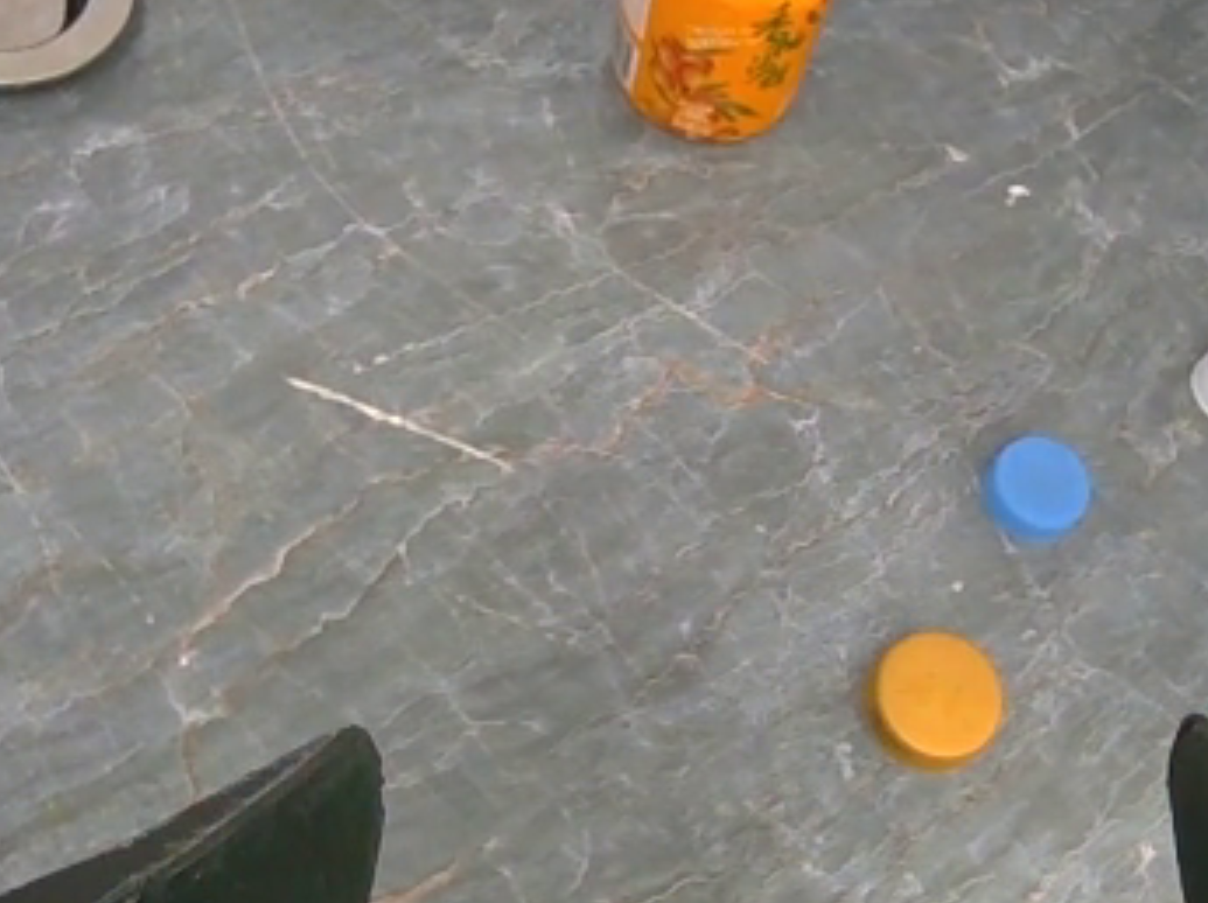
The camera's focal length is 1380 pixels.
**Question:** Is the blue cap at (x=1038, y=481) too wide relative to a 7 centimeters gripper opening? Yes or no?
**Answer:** no

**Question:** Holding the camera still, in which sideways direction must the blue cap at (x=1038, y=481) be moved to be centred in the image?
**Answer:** left

